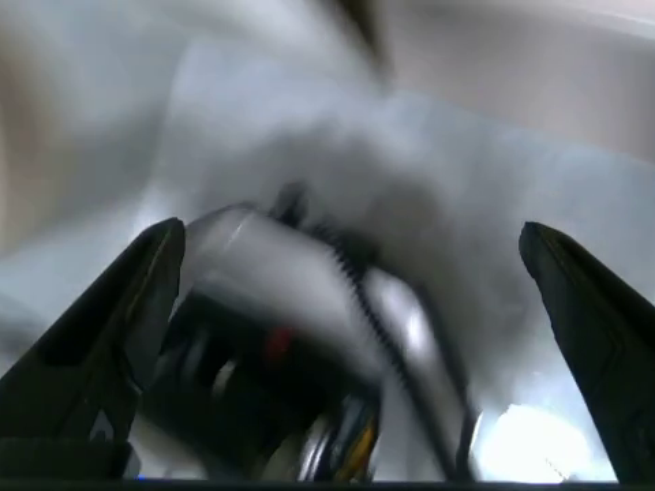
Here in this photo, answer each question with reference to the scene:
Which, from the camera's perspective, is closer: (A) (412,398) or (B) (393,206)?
(A) (412,398)

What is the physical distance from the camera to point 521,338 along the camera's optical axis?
2.106ft

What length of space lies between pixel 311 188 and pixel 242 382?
0.339 meters

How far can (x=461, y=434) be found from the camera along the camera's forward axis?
0.503 m

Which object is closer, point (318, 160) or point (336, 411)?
point (336, 411)

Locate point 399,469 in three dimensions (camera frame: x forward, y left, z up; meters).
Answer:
(0.494, -0.079, -0.249)

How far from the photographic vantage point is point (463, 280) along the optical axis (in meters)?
0.665

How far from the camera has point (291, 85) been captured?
0.730 meters

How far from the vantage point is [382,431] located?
49.7cm

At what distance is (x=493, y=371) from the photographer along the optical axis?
663 millimetres

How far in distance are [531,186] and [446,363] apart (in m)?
0.271

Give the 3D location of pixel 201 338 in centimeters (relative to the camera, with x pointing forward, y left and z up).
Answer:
(57.0, 16.1, -12.0)

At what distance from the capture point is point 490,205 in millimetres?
632

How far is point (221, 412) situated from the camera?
529 mm

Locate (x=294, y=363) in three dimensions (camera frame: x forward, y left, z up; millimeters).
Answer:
(525, 39, -139)

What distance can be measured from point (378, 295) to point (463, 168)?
0.246m

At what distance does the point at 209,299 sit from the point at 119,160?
0.389 meters

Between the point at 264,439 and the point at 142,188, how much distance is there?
573 mm

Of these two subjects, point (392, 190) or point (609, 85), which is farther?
point (392, 190)

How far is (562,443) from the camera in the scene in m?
0.638

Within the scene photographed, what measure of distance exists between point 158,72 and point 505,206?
616mm
